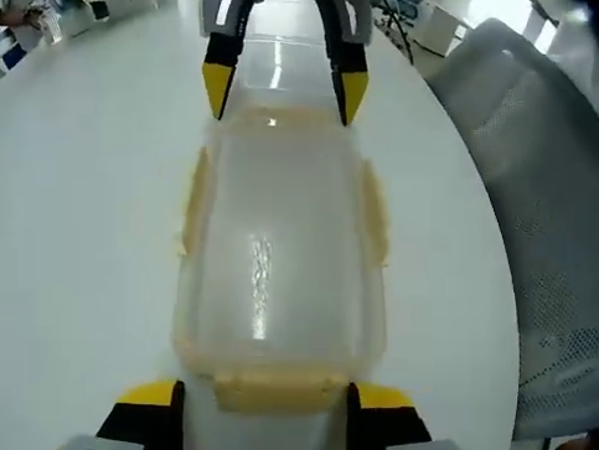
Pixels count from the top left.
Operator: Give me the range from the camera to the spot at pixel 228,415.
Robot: 3.9in
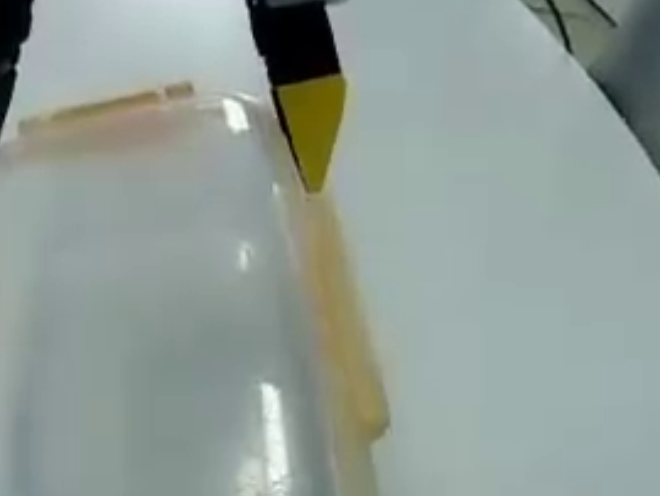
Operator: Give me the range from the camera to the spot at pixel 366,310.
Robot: 7.9in
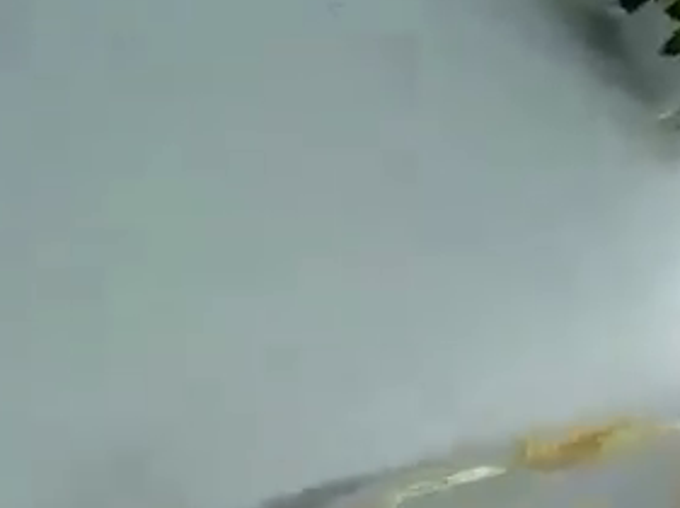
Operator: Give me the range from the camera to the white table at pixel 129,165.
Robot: 8.2in
